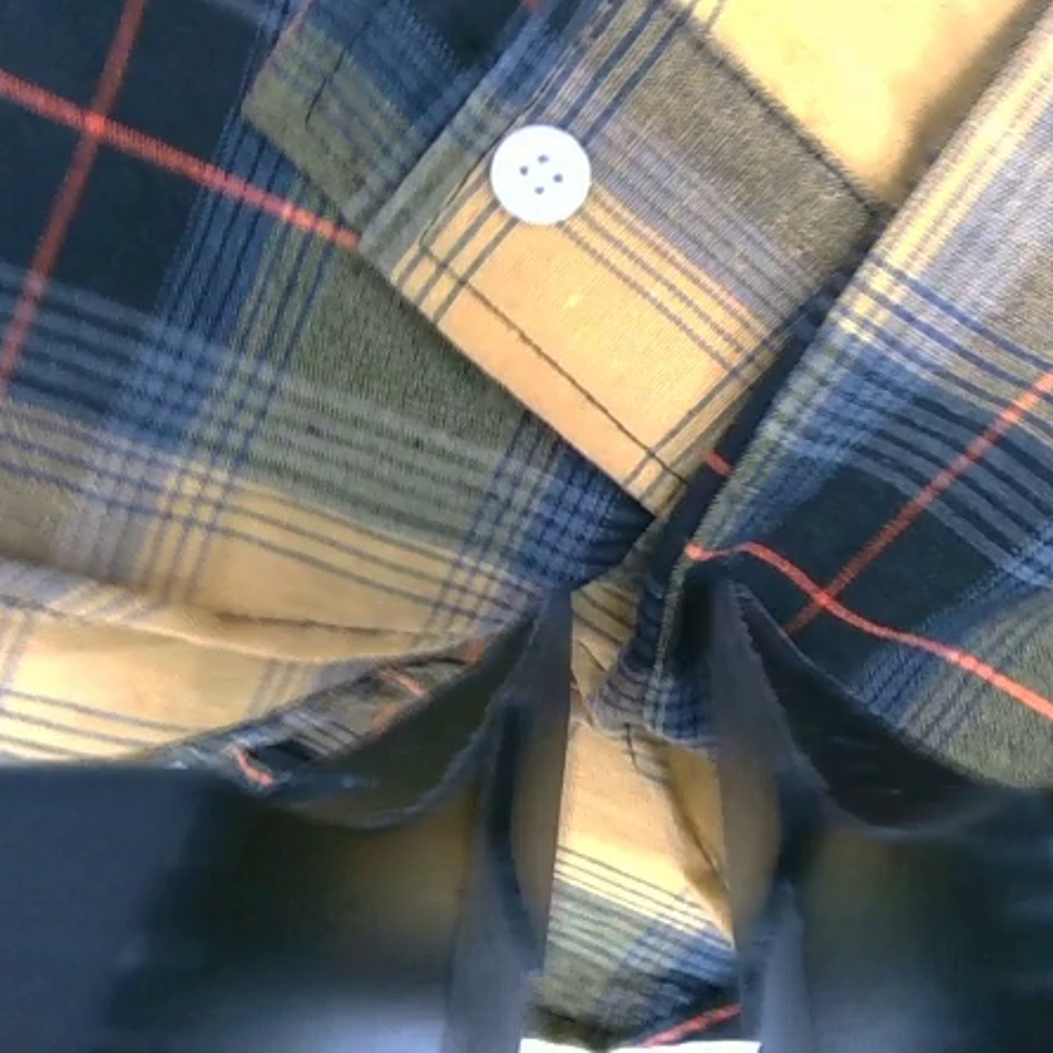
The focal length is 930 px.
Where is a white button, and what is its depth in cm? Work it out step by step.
Location: (538, 171)
Opposite edges: (491, 175), (590, 175)
Size in the image = 590 - 491 = 99 px
Actual size ≈ 1.3 cm
Depth = focal length · actual size / size in the image = 930 · 1.3 / 99 = 12.2 cm
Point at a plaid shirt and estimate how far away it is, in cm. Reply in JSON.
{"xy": [254, 420], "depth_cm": 13.5}
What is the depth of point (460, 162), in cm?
12.2
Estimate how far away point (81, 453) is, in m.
0.130
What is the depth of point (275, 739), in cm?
16.3
